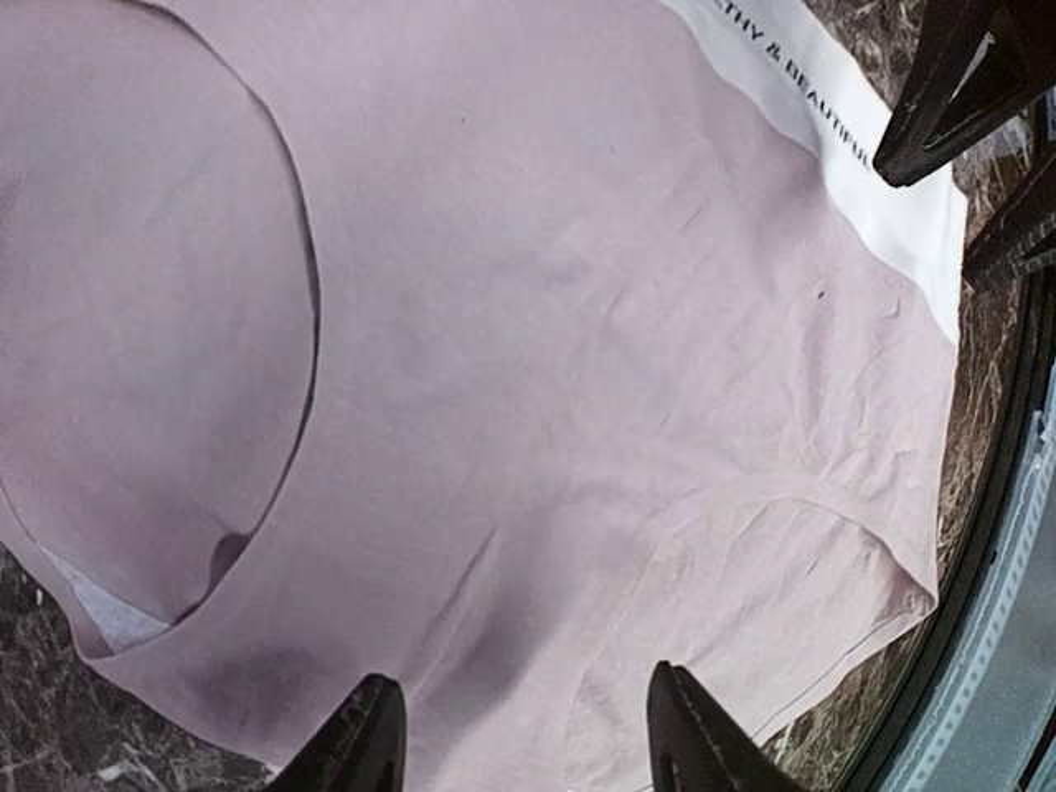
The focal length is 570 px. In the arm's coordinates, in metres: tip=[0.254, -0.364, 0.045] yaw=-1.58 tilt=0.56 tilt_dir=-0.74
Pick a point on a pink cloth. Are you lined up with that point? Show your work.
Pink cloth: at (624, 400)
Where the gripper would land: (475, 637)
Error right in the picture ~ 0.037 m
Error up in the picture ~ 0.053 m
Picture right, in the arm's axes = (cos(yaw), sin(yaw)) = (cos(-1.58), sin(-1.58)) = (-0.009, -1.000)
Picture up, in the arm's axes = (-sin(yaw), cos(yaw)) = (1.000, -0.009)
Move = error right * picture right + error up * picture up = 0.037 * (-0.009, -1.000) + 0.053 * (1.000, -0.009) = (0.053, -0.037) m
Target = tip + move = (0.254, -0.364) + (0.053, -0.037) = (0.307, -0.401) m
Distance to move = sqrt(0.053**2 + (-0.037)**2) = 0.065 m
Lined up (within 0.02 m)? 0.065 >= 0.02, so no
